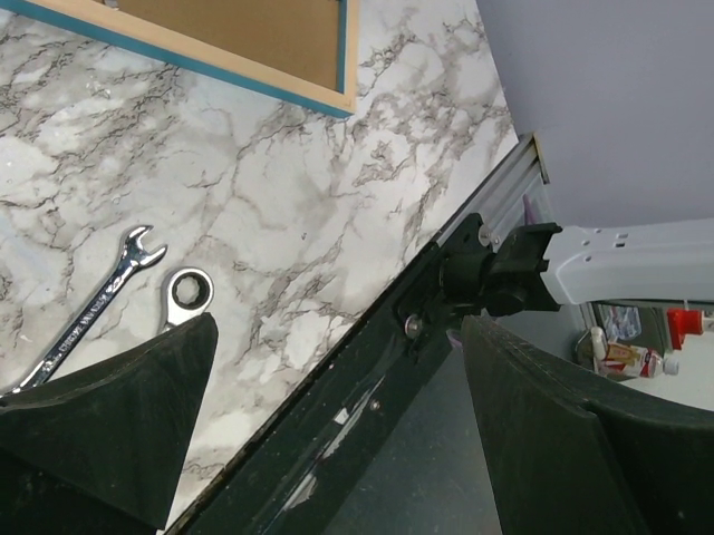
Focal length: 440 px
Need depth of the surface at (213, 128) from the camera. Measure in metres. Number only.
0.338
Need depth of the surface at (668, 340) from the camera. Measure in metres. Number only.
1.236
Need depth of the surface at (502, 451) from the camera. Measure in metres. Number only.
0.109
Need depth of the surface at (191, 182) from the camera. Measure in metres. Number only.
0.328
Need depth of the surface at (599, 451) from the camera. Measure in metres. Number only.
0.066
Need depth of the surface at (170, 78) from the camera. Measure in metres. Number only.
0.314
